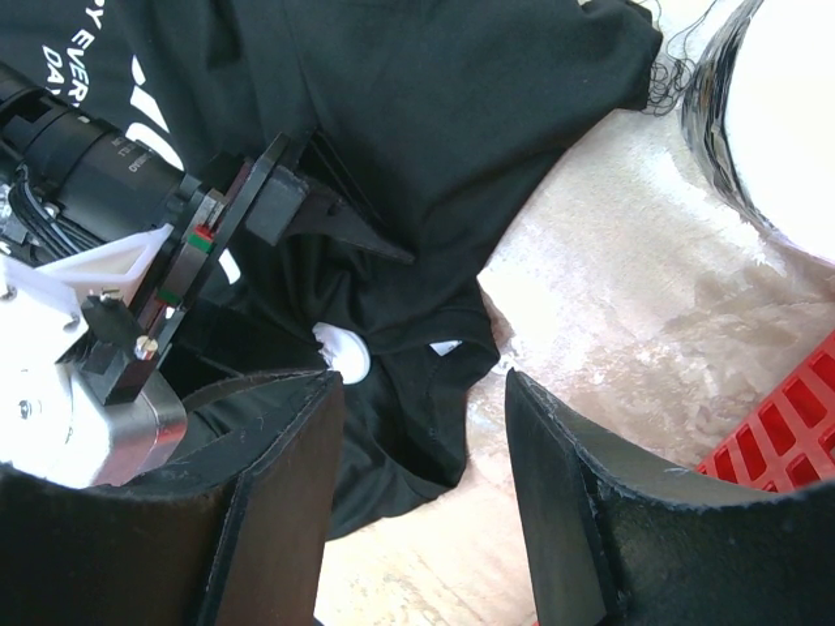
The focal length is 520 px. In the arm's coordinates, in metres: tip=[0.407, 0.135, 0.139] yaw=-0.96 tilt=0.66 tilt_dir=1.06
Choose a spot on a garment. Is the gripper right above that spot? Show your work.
Garment: pixel (448, 103)
Where the gripper would land: (504, 287)
Error right in the picture ~ -0.025 m
Error up in the picture ~ 0.087 m
Picture right, in the arm's axes = (cos(yaw), sin(yaw)) = (cos(-0.96), sin(-0.96)) = (0.574, -0.819)
Picture up, in the arm's axes = (-sin(yaw), cos(yaw)) = (0.819, 0.574)
Move = error right * picture right + error up * picture up = -0.025 * (0.574, -0.819) + 0.087 * (0.819, 0.574) = (0.057, 0.070) m
New position = tip + move = (0.407, 0.135) + (0.057, 0.070) = (0.464, 0.205) m
Distance to move = sqrt(0.057**2 + 0.070**2) = 0.090 m
Lined up (within 0.02 m)? 0.090 >= 0.02, so no
